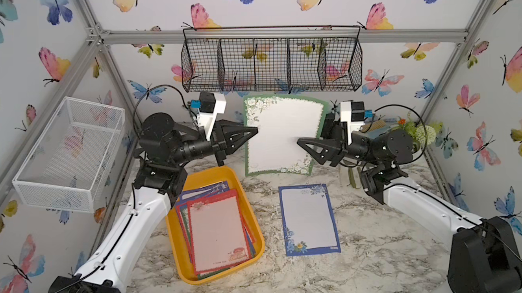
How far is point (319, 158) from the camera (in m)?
0.644
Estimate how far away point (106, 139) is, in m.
0.707
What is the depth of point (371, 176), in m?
0.649
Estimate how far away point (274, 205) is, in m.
0.999
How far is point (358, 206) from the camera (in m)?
0.994
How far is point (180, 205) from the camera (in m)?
0.979
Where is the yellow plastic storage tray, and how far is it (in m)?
(223, 174), 0.993 m
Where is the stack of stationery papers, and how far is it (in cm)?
(212, 211), 97.3 cm
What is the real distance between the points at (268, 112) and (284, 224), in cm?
47.0
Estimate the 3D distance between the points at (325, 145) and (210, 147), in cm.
23.7
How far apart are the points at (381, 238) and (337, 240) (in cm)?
13.7
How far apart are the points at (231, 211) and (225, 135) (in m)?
0.438
